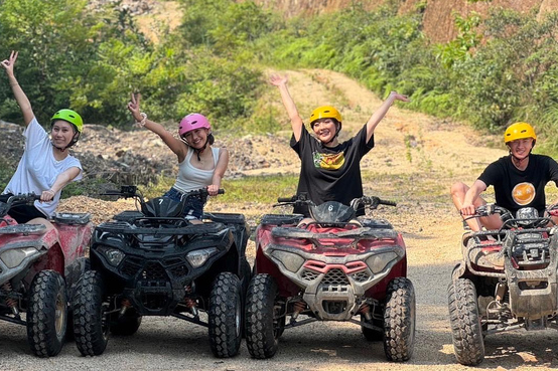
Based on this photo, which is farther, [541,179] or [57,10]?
[57,10]

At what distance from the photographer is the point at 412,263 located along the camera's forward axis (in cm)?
1306

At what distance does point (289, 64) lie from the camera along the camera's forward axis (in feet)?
162

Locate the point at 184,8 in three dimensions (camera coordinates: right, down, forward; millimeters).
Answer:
(-5641, -10619, 61606)

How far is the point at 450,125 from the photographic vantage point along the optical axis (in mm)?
32661

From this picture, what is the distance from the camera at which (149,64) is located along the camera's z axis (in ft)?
119

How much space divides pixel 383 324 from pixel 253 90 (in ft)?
106

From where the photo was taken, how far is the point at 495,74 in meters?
29.5

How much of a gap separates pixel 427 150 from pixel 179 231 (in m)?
22.7

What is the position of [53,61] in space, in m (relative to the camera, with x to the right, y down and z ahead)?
(-6.97, -3.84, 31.91)

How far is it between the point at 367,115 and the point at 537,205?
27.8 m

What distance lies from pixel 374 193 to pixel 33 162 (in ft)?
43.8

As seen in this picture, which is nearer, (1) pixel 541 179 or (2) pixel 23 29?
(1) pixel 541 179

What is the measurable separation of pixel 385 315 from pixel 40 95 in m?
25.5

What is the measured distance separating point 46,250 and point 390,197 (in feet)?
43.7

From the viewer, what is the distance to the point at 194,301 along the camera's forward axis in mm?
7427

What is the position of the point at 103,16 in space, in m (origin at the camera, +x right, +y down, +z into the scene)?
(-7.23, -6.96, 42.31)

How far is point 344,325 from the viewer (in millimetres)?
9140

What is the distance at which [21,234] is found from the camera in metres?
7.14

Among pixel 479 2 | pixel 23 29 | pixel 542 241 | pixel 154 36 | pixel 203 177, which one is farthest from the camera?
pixel 154 36

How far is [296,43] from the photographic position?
5224 cm

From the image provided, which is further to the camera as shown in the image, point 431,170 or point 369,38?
point 369,38

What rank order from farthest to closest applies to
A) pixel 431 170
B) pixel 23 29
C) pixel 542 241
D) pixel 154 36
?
pixel 154 36, pixel 23 29, pixel 431 170, pixel 542 241
